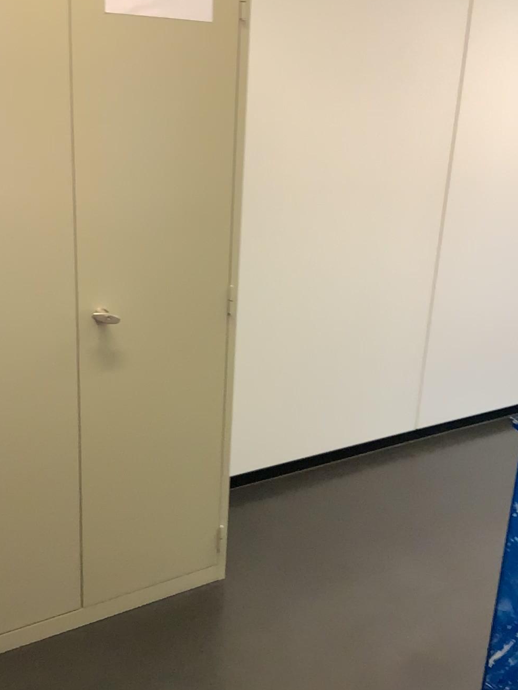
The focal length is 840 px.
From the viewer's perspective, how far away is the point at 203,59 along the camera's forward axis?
218 centimetres

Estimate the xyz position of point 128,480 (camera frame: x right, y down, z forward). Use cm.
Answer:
(-38, 39, 243)

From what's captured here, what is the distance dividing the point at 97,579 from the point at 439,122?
86.1 inches

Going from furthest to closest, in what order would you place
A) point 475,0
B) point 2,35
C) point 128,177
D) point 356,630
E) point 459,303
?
point 459,303, point 475,0, point 356,630, point 128,177, point 2,35

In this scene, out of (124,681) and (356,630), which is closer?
(124,681)

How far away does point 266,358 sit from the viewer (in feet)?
10.6

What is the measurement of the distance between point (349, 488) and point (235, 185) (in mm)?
1547

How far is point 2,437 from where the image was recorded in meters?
2.17

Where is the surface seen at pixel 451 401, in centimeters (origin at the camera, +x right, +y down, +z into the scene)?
(91, 27, 394)

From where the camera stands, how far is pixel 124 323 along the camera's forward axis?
2266 millimetres

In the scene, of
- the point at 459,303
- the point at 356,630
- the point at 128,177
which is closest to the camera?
the point at 128,177

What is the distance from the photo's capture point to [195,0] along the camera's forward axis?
83.0 inches

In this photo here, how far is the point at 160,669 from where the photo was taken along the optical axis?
7.58ft

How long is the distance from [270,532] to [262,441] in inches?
16.0

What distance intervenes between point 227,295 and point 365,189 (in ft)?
3.56

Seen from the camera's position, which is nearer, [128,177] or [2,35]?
[2,35]

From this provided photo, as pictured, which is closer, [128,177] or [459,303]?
[128,177]

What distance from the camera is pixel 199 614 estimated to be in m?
2.55

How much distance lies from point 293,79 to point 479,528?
5.88ft

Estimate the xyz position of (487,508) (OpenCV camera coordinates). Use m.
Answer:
(0.91, 0.65, 3.34)

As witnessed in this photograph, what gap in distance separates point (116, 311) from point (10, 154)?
0.49m

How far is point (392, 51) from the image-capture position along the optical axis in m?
3.14

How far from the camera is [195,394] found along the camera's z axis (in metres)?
2.47
